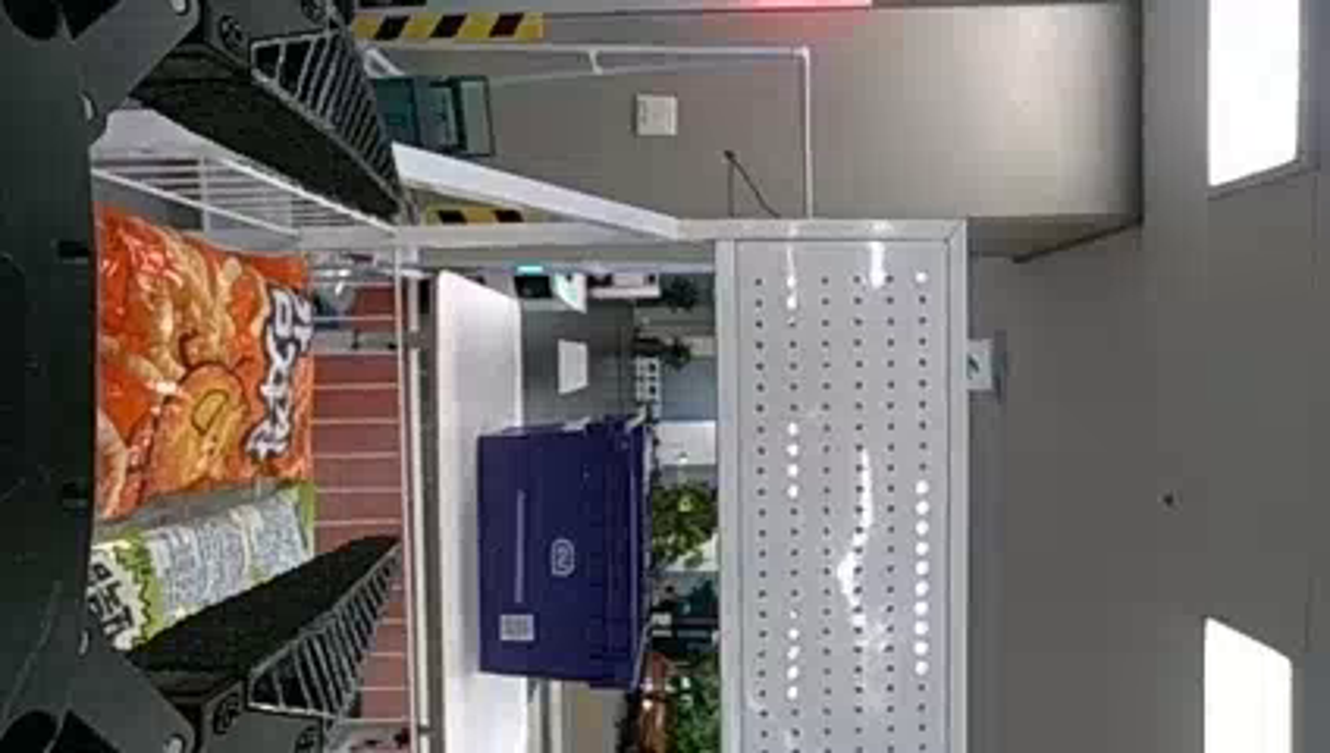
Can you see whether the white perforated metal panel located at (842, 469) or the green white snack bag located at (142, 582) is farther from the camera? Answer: white perforated metal panel
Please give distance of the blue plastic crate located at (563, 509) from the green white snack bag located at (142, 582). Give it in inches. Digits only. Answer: 41.8
